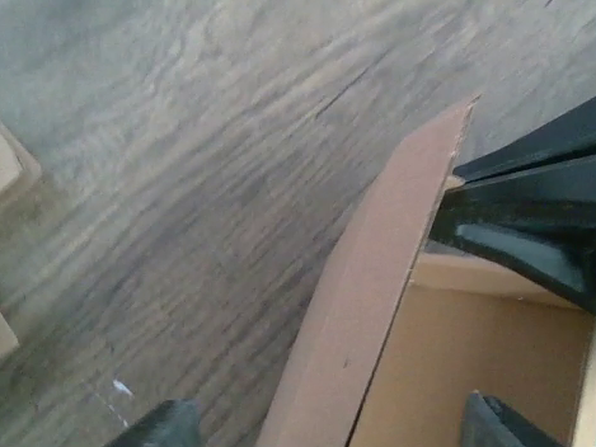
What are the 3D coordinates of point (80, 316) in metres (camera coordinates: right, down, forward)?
(-0.115, 0.050, 0.269)

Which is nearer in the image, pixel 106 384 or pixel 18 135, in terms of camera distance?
pixel 106 384

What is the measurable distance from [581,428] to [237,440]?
16.3 centimetres

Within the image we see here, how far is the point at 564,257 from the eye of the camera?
157 mm

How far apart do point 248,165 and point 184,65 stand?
7.9cm

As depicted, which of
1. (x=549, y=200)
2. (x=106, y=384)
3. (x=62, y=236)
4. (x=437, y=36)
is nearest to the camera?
(x=549, y=200)

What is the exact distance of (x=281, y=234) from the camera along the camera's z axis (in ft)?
0.94

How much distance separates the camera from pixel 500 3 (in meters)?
0.35

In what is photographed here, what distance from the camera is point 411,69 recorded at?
0.33m

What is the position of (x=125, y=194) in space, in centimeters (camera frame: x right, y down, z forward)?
(-9.8, -1.6, 29.1)

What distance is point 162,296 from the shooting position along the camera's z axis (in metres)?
0.27

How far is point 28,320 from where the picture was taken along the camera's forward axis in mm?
267

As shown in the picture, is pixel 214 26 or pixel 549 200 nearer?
pixel 549 200

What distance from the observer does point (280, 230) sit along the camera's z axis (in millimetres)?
289

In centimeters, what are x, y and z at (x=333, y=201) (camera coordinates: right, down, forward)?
(2.1, -1.3, 29.6)

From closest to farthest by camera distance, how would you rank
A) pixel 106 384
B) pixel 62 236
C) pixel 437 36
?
pixel 106 384 → pixel 62 236 → pixel 437 36

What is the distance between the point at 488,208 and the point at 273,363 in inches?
6.30

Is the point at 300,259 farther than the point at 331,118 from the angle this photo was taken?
No

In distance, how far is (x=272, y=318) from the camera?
0.27 m

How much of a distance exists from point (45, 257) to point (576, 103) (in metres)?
0.34

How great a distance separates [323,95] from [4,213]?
0.20m

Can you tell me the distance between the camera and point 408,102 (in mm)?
319

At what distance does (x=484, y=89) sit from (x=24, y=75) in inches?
11.33
